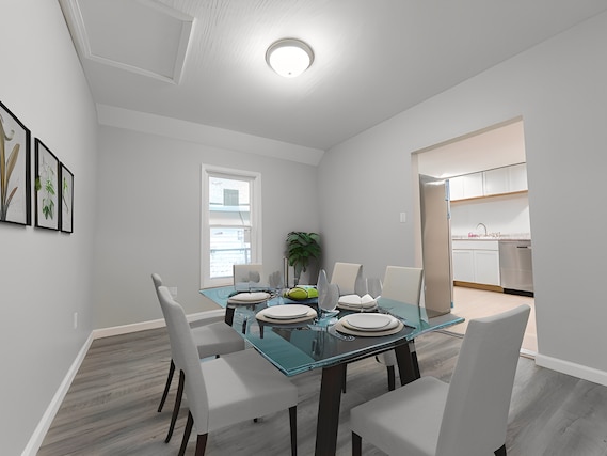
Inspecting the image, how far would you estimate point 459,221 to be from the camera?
648cm

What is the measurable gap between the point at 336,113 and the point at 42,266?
3.26m

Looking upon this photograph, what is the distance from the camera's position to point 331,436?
43.9 inches

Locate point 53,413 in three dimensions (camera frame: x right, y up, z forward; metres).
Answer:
(-1.53, -1.14, 1.67)

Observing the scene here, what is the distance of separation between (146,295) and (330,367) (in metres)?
3.07

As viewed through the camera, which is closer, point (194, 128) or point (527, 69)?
point (527, 69)

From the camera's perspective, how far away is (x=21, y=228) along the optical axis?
4.13ft

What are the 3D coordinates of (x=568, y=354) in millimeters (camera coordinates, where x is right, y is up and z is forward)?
(2082, -991, 2228)

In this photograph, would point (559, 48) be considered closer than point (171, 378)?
No

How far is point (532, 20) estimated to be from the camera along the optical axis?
2142mm

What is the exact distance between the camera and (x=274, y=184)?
4592 mm

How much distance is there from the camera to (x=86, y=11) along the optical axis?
1.93 metres

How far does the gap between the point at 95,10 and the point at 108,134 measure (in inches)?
67.1

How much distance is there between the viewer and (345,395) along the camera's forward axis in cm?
194

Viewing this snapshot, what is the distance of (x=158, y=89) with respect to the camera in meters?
2.90

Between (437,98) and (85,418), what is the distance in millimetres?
4158

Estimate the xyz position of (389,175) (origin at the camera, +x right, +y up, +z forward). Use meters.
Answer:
(1.15, 0.70, 3.72)

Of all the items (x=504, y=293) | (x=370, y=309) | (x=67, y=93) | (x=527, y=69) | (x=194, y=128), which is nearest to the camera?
(x=370, y=309)

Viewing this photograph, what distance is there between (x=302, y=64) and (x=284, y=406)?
2.49 metres

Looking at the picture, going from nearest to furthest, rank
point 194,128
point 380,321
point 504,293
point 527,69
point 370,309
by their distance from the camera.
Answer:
1. point 380,321
2. point 370,309
3. point 527,69
4. point 194,128
5. point 504,293

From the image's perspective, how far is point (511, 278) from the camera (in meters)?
5.11

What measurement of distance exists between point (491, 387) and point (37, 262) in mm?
2108

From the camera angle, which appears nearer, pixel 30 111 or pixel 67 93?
pixel 30 111
